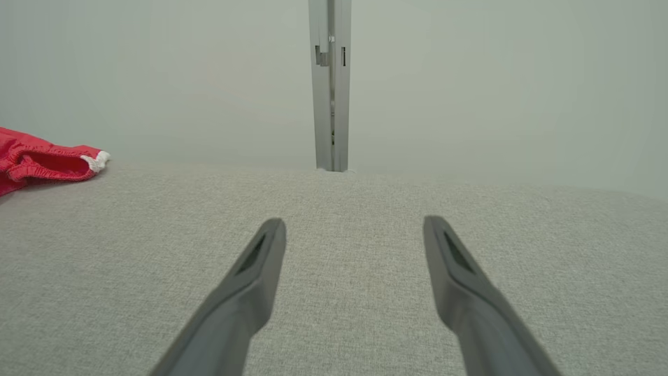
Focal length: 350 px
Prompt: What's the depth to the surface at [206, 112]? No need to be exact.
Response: 799 mm or so.

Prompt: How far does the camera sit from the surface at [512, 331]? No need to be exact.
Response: Estimated at 66 mm.

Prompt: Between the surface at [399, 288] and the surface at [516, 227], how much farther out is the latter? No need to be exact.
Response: That's about 80 mm.

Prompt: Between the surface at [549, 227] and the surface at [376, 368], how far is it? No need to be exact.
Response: Looks like 254 mm.

